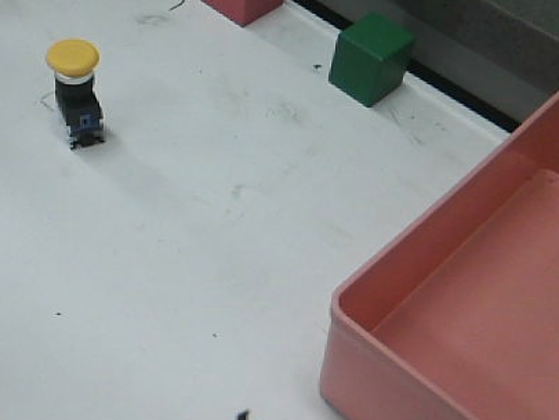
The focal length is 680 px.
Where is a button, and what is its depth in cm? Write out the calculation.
Position in the image: (75, 91)
Edge pixels: (71, 38), (78, 146)
Apparent span = √((78 − 71)² + (146 − 38)²) = 108 px
Actual span ≈ 8.1 cm
Depth = focal length × actual span ÷ apparent span = 680 × 8.1 ÷ 108 = 51.0 cm
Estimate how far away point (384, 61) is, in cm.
56.4
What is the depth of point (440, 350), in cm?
46.3
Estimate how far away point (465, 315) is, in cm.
47.9
